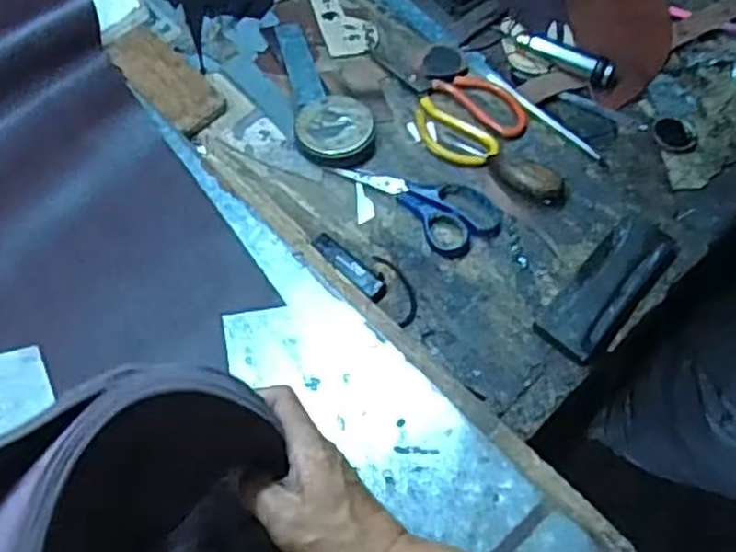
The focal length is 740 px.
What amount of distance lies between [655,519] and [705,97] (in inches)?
36.45

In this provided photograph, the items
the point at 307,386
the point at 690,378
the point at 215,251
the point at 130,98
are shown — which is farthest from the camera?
the point at 690,378

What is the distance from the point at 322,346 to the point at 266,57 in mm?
347

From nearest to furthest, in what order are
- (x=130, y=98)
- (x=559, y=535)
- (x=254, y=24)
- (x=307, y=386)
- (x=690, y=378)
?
(x=559, y=535), (x=307, y=386), (x=130, y=98), (x=254, y=24), (x=690, y=378)

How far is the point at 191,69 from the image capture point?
0.756 m

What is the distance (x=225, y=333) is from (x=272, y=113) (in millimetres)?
250

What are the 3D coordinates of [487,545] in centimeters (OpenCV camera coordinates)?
(8.2, 18.5, 50.7)

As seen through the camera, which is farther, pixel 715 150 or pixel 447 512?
pixel 715 150

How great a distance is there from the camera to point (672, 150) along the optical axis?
0.730 meters

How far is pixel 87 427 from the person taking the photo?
320 millimetres

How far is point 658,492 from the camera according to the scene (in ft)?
4.572

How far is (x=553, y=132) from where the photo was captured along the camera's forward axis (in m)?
0.727

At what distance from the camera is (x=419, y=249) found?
66.2 centimetres

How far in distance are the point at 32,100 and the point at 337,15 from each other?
12.76 inches

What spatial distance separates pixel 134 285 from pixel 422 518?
310 mm

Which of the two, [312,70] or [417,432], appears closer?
[417,432]

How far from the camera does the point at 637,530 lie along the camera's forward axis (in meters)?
1.413

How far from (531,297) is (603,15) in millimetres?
372

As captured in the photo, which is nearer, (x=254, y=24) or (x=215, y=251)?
(x=215, y=251)

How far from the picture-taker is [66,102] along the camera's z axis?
710 millimetres

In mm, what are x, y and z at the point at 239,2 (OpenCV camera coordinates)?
(-139, -296, 797)

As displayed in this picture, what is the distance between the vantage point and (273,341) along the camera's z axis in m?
0.601

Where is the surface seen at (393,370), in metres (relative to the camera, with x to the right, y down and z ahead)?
(0.020, 0.074, 0.581)
